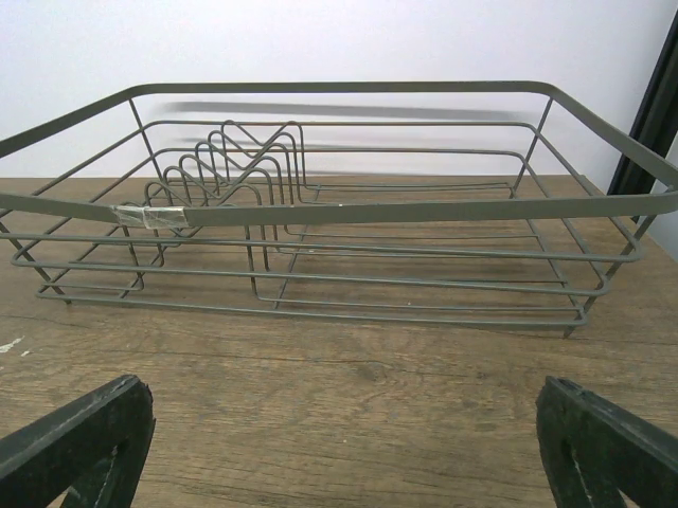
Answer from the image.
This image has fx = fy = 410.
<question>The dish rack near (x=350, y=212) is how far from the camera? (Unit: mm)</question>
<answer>193 mm.</answer>
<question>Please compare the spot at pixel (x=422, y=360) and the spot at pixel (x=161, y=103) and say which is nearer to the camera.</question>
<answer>The spot at pixel (x=422, y=360).</answer>
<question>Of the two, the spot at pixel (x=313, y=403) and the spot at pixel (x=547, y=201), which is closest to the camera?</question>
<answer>The spot at pixel (x=547, y=201).</answer>
